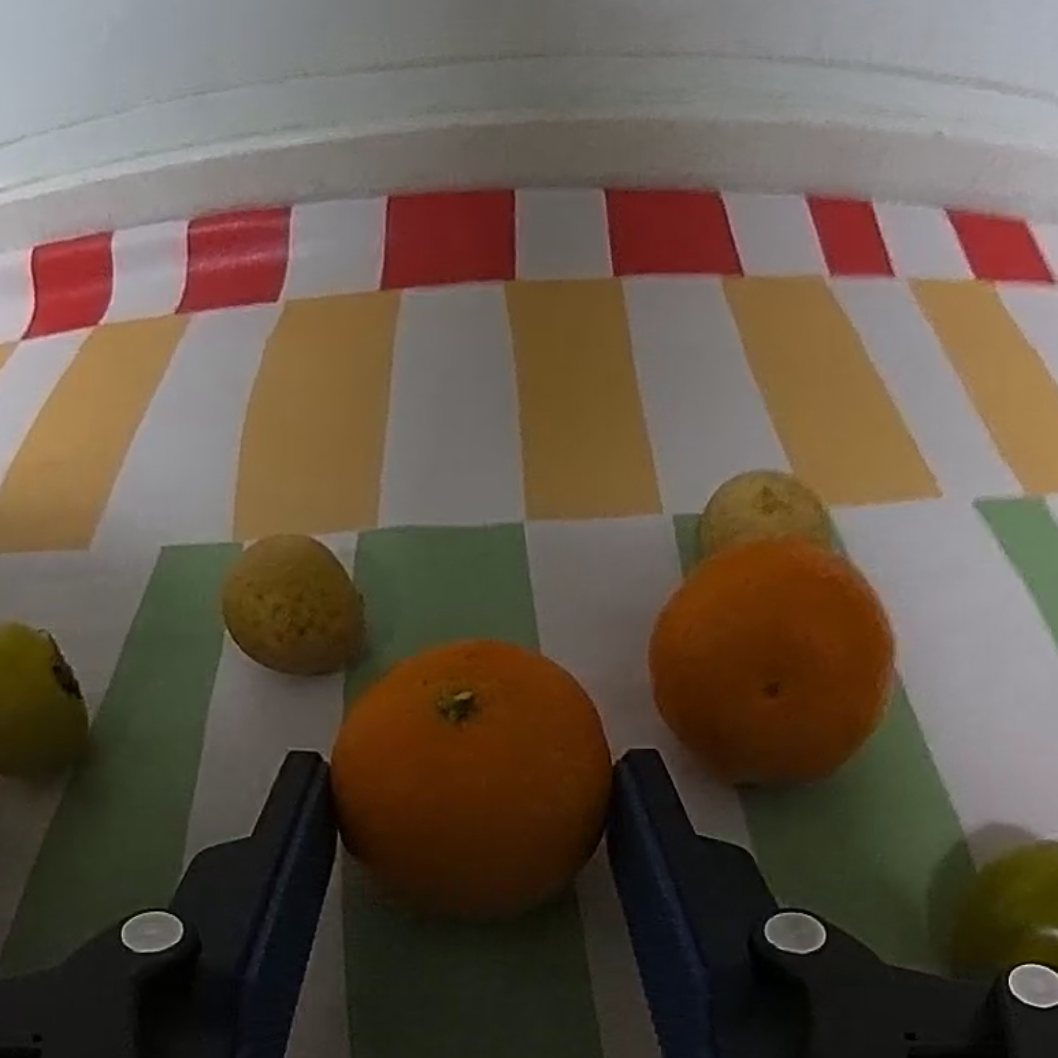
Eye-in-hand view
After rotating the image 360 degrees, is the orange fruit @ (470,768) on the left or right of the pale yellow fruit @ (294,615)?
right

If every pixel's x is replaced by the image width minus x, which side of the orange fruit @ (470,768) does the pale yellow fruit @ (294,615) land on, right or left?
right

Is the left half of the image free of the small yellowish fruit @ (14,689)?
no

